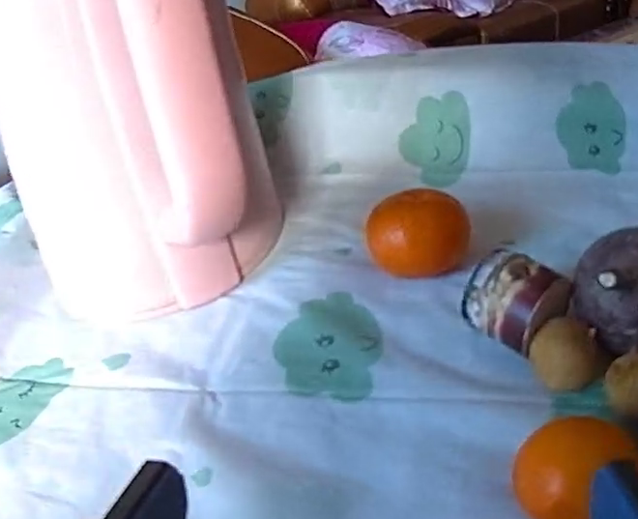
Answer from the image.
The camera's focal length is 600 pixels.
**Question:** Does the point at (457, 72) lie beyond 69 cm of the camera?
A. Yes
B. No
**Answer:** B

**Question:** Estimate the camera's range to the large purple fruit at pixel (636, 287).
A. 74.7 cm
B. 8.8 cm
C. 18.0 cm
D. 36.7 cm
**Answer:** C

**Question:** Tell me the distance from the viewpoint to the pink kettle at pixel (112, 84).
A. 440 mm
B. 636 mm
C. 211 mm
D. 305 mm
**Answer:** C

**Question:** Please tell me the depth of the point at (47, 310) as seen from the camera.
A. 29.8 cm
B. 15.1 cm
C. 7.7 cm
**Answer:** A

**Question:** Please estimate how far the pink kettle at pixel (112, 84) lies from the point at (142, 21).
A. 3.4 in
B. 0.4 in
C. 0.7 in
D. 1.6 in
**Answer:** D

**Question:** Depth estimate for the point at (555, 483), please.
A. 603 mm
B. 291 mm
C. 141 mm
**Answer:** C

